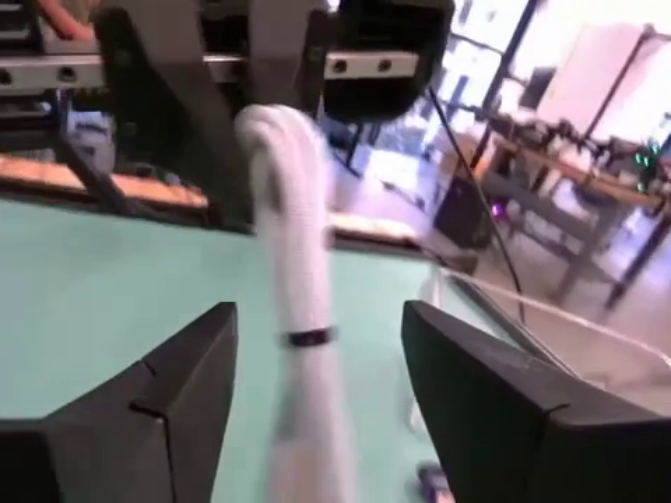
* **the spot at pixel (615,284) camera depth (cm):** 327
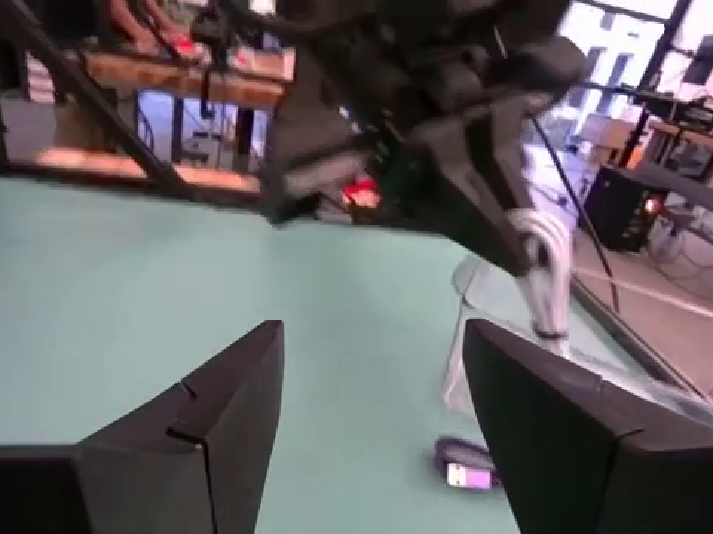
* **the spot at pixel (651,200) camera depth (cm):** 309
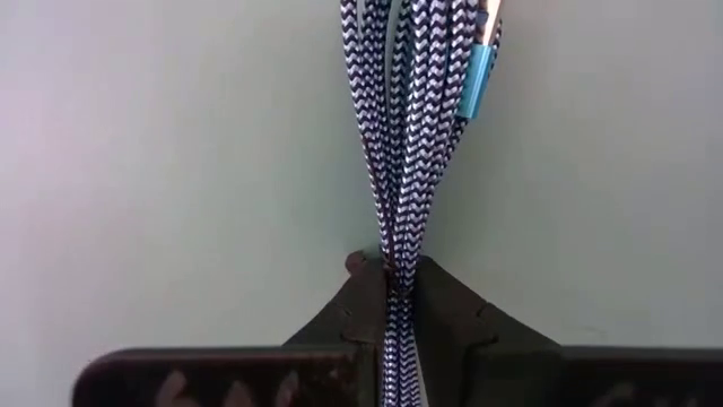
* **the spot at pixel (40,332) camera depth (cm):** 12
